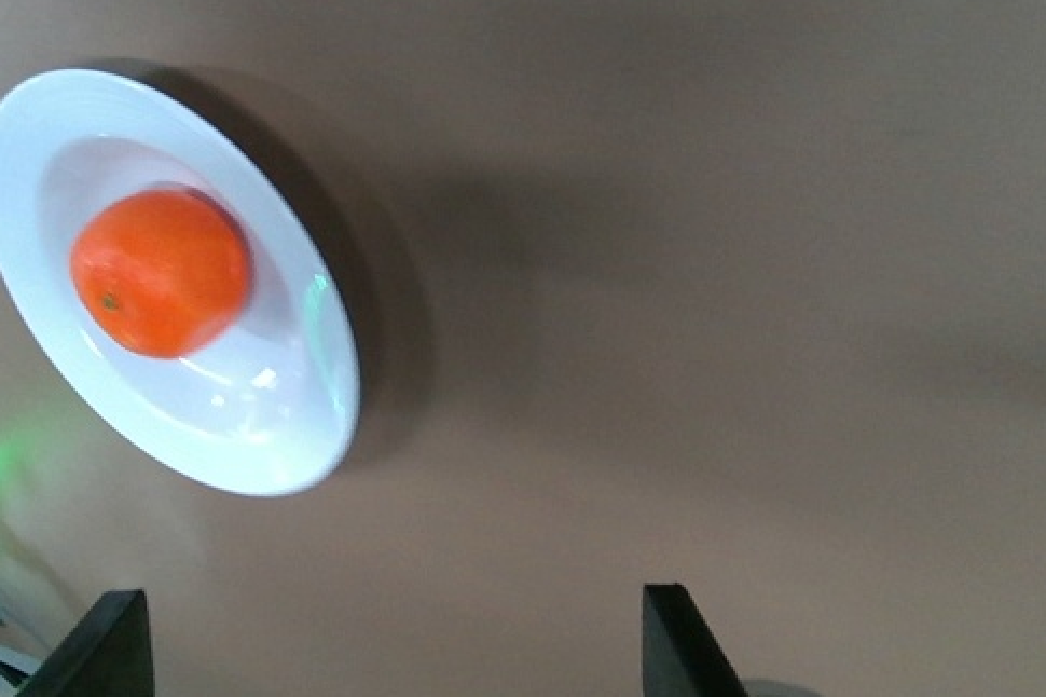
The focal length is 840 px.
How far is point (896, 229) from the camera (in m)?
0.248
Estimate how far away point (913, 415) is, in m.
0.274
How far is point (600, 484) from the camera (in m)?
0.355
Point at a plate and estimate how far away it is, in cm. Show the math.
Location: (298, 419)
Edges: (14, 88), (324, 476)
Span in the image = √((324 - 14)² + (476 - 88)²) = 497 px
Physical span ≈ 21.6 cm
Depth = focal length · physical span / span in the image = 840 · 21.6 / 497 = 36.5 cm
